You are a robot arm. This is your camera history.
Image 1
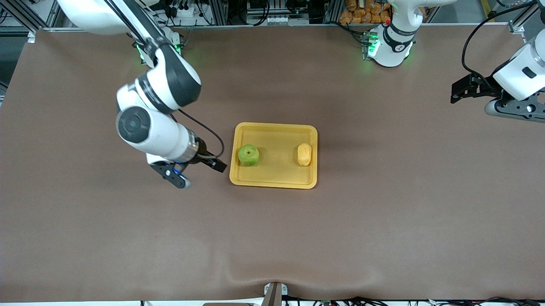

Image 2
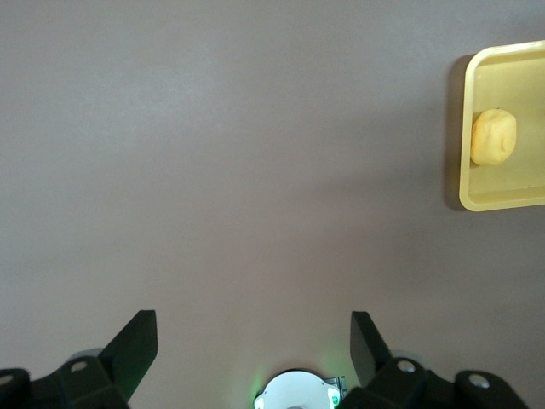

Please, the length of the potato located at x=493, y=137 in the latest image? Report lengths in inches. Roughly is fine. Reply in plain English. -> About 4 inches, I think.
